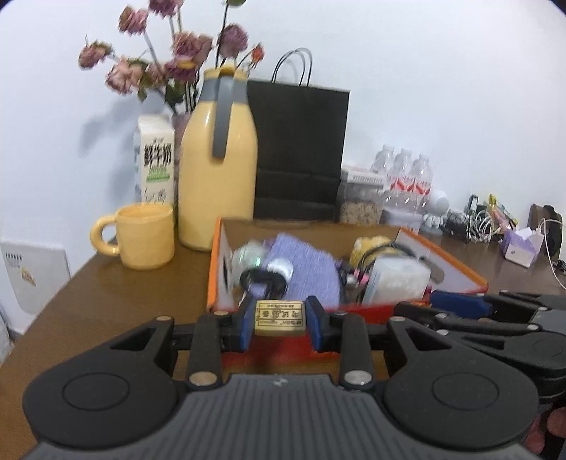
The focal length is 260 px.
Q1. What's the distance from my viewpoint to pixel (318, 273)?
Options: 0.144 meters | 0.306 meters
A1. 0.306 meters

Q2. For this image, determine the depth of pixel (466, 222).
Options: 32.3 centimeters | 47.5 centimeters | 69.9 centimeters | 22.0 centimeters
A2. 69.9 centimeters

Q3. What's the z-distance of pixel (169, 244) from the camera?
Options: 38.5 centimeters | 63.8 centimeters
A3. 38.5 centimeters

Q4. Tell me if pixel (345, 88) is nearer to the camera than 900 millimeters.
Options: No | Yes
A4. Yes

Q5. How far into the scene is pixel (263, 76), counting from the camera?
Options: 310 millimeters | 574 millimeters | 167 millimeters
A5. 574 millimeters

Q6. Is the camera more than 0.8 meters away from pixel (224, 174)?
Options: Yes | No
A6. No

